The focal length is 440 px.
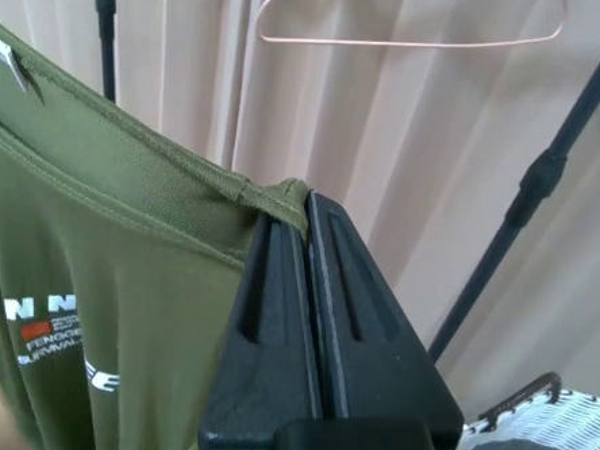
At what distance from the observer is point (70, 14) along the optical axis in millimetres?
985

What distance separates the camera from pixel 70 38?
102.8 cm

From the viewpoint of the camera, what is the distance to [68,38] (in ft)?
3.38

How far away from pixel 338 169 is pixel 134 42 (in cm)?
55.3

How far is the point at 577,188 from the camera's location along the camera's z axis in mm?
746

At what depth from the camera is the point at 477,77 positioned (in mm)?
711

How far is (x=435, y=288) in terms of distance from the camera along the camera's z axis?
964 millimetres

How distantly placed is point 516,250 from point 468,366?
1.161 ft

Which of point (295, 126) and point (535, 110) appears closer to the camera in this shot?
point (535, 110)

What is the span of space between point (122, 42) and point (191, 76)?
207mm

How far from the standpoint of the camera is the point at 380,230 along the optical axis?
37.01 inches

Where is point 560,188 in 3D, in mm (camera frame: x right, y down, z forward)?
(432, -60, 755)

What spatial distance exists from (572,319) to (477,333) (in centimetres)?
18.2

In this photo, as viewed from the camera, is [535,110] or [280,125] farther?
[280,125]

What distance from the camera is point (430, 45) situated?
0.70m

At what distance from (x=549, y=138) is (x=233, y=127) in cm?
59.9

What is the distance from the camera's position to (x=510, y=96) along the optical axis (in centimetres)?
70.7

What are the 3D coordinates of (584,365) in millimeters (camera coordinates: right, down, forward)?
(574, 285, 918)

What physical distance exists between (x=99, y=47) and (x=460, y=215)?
90.0 cm

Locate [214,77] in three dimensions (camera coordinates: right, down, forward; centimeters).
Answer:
(-18.2, -31.3, 92.0)
